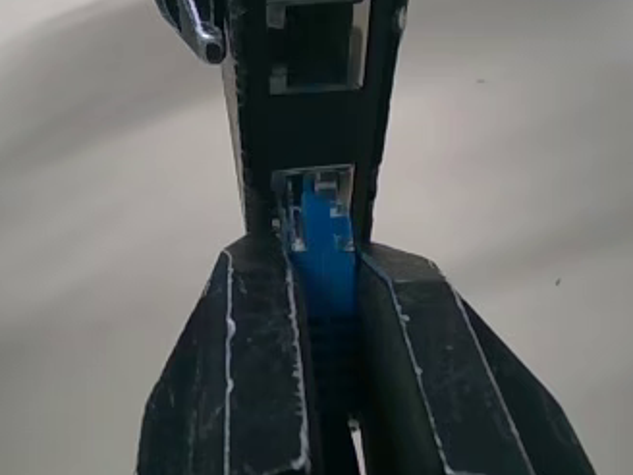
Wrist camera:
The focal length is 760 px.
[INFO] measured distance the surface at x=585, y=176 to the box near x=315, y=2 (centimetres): 17
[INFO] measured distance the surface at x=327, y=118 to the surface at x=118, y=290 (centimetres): 18
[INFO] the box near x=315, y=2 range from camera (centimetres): 8
